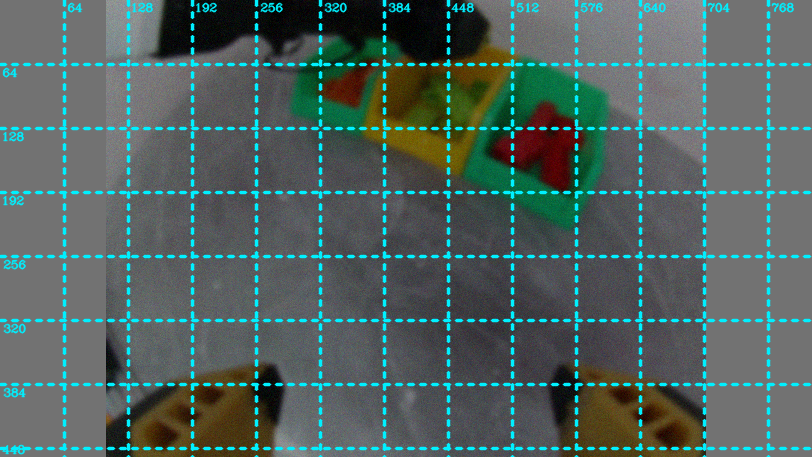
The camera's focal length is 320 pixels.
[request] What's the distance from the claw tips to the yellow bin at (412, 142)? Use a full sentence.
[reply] Measured at the fingertips, my distance to the yellow bin at (412, 142) is 26.4 cm.
